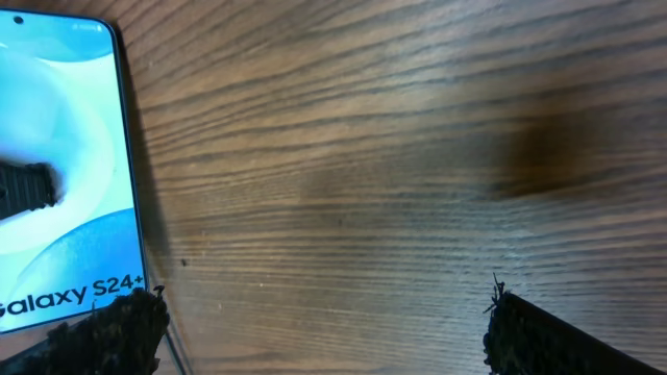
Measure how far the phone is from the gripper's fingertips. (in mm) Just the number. 163
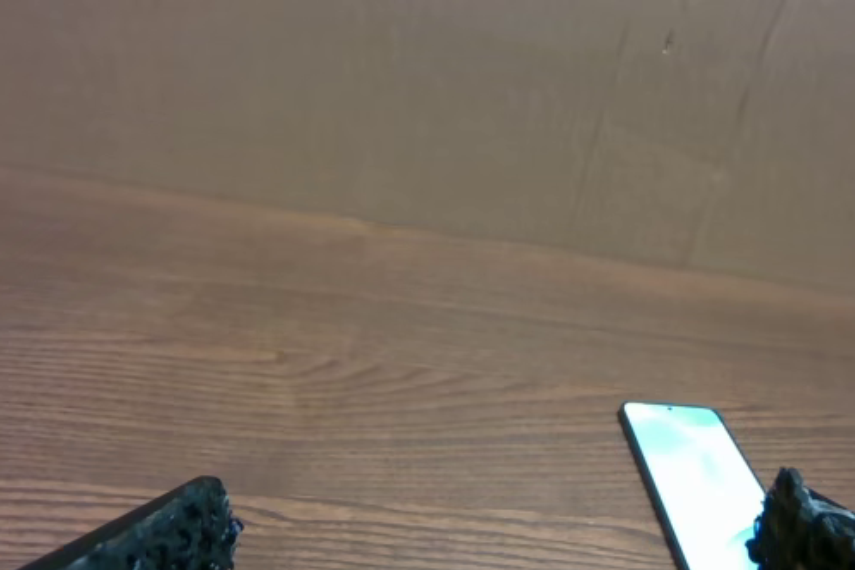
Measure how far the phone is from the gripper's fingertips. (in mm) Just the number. 282
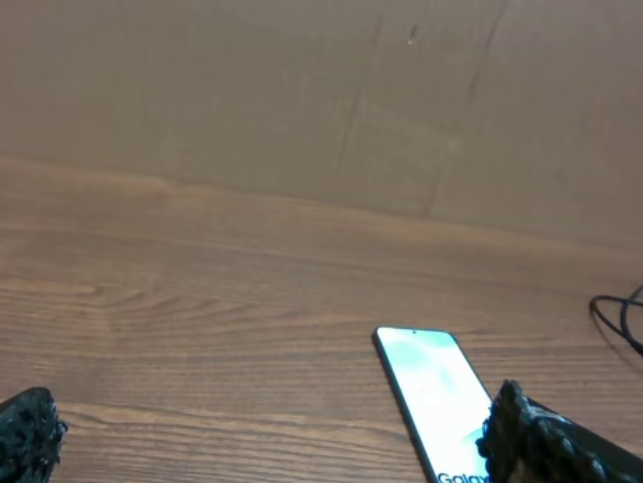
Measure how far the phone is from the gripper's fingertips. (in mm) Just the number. 282
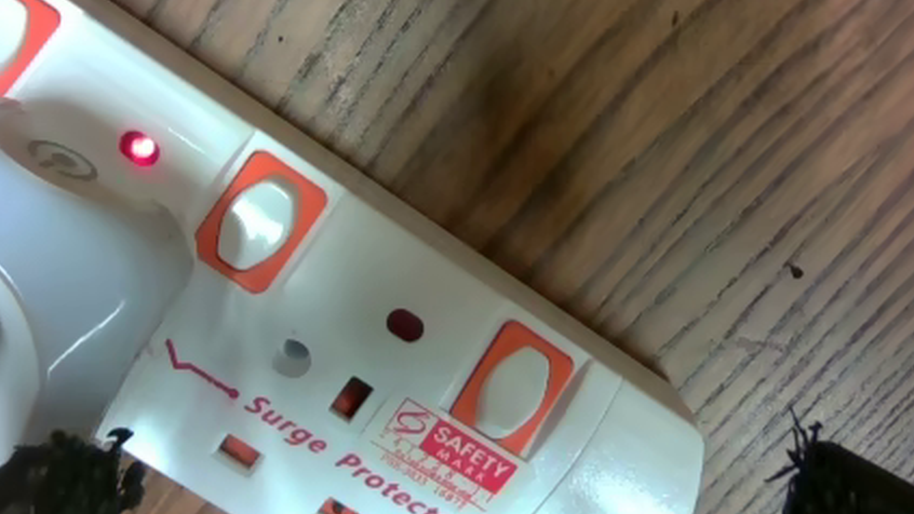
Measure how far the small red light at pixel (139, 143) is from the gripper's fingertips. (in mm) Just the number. 76
